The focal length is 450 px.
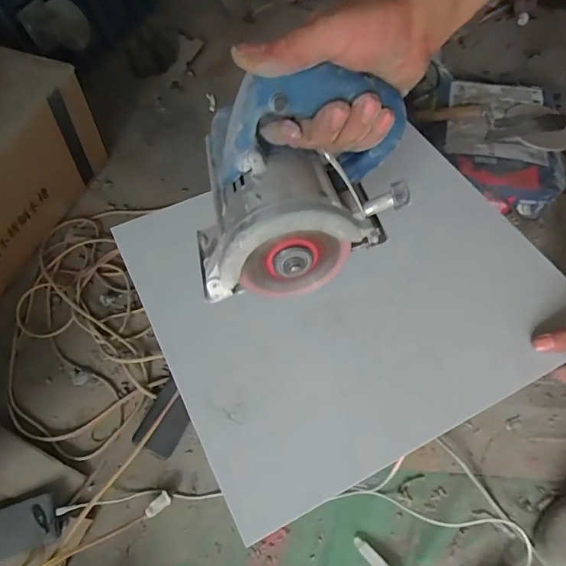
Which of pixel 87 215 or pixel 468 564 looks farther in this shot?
pixel 87 215

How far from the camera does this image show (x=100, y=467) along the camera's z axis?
0.772 m

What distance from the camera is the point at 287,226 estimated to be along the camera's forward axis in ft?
1.107

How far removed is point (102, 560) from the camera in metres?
0.694

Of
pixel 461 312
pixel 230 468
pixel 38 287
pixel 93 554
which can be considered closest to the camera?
pixel 230 468

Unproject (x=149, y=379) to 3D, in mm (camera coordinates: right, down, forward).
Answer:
(-258, 186, 850)

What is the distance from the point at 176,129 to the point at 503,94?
2.870 feet

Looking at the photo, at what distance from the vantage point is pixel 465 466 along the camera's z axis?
788 mm

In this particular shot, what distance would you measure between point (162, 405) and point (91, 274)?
0.355 metres

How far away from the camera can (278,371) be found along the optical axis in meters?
0.471

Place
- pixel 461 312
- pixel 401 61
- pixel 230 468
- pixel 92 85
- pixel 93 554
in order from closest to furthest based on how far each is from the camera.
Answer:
pixel 401 61
pixel 230 468
pixel 461 312
pixel 93 554
pixel 92 85

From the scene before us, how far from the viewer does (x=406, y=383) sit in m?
0.470

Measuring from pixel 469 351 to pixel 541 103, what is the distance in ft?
3.200

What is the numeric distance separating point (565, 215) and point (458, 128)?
12.94 inches

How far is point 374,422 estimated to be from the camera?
447 mm

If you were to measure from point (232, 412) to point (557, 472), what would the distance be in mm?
663

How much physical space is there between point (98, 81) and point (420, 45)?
116.2cm

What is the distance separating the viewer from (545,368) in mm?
483

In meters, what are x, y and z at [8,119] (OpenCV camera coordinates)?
(-0.541, -0.321, 0.879)

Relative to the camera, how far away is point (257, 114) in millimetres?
331

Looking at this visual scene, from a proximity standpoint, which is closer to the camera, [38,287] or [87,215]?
[38,287]

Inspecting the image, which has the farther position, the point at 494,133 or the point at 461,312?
the point at 494,133

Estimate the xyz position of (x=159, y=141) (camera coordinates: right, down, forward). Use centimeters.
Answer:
(-33.7, -38.3, 122.2)
